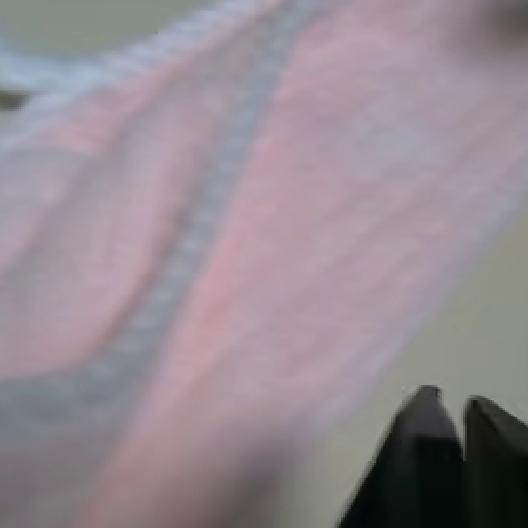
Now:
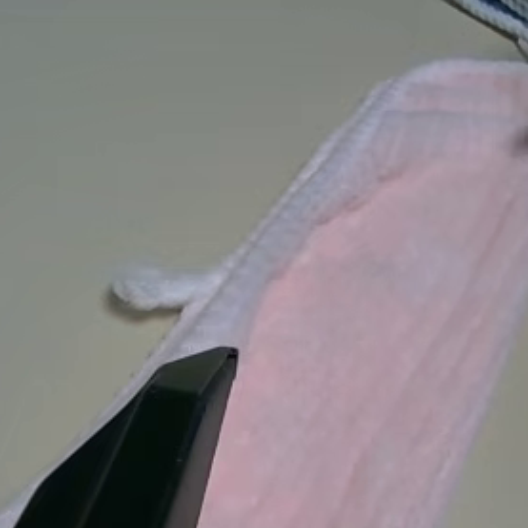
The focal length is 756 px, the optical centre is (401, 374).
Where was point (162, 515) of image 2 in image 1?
on the gripper
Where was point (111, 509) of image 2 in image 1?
on the gripper
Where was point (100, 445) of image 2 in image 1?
on the gripper
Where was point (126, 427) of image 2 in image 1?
on the gripper
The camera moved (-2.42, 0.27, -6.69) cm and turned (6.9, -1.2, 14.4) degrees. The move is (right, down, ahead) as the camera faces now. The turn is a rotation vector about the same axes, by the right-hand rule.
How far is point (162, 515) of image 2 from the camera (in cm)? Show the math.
Match in image 1: it moves with the camera, so can't triangulate
Estimated depth ≈ 8.3 cm
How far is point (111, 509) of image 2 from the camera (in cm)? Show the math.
Match in image 1: it moves with the camera, so can't triangulate
Estimated depth ≈ 8.1 cm
